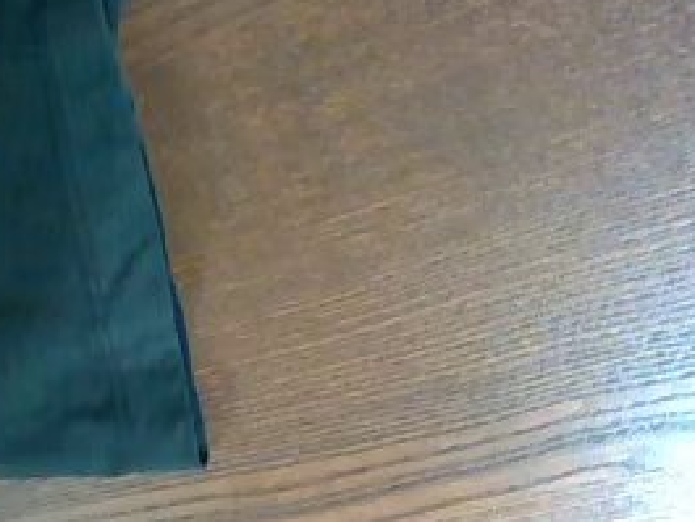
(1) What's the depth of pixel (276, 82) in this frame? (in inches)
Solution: About 10.2 inches.
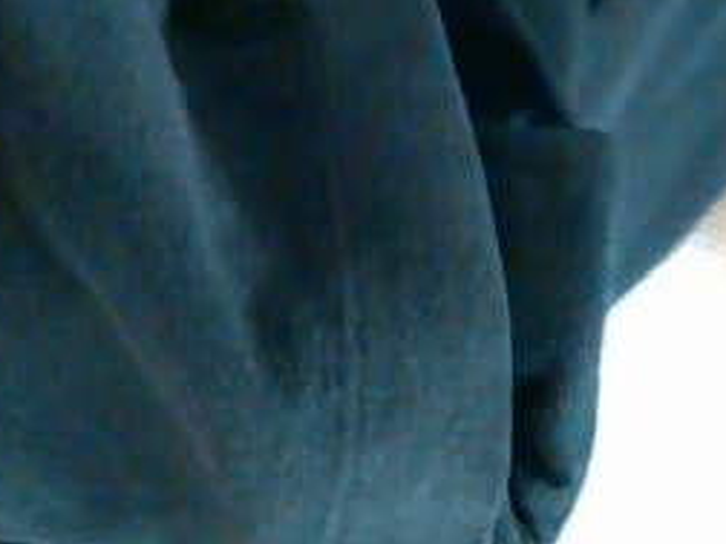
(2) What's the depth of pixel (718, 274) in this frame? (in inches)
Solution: About 10.7 inches.
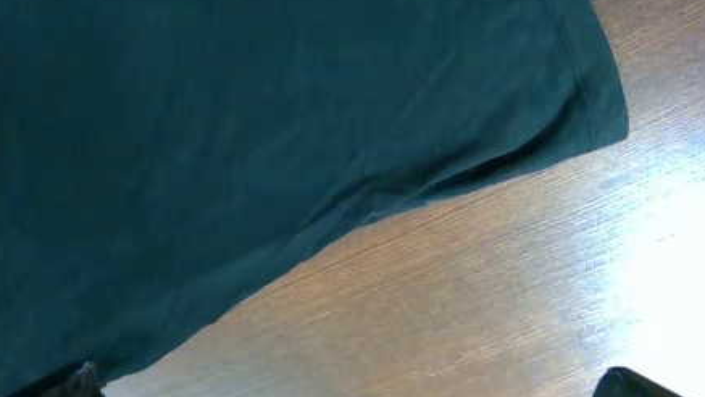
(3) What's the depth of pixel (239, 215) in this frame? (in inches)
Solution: About 14.8 inches.
